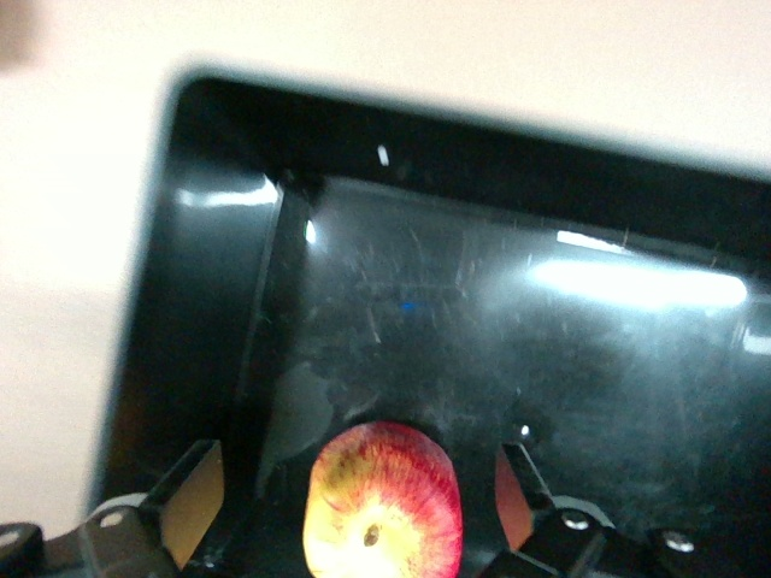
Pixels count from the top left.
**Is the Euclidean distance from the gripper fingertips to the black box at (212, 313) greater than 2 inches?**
yes

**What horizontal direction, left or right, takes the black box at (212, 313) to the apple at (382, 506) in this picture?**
right

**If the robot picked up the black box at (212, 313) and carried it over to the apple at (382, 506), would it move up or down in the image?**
down

